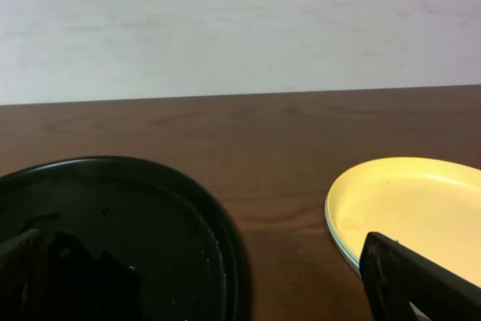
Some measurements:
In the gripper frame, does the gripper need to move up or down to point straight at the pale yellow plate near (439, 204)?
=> down
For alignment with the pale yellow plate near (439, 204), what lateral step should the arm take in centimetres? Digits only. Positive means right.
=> +23.9
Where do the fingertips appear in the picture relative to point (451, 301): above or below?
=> above
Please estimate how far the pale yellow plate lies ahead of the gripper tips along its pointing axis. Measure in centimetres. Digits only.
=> 19.2
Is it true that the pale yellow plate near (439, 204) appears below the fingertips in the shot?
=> no
